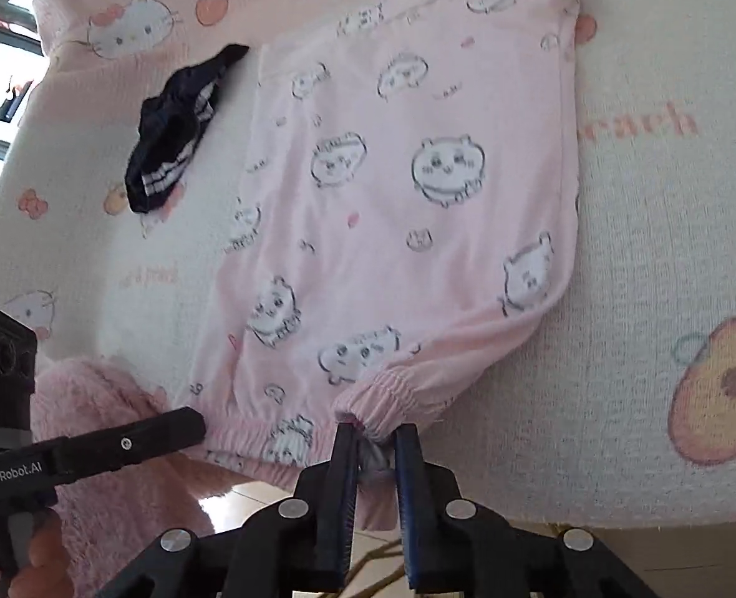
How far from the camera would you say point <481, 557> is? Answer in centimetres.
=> It's 5.7 centimetres away.
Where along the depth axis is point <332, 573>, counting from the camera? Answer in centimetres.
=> 6.1 centimetres.
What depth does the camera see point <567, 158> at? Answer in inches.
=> Roughly 5.9 inches from the viewpoint.
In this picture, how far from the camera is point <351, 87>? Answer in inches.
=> I'd estimate 9.1 inches.
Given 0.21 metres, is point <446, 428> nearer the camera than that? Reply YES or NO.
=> YES
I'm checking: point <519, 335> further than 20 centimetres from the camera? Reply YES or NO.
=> NO
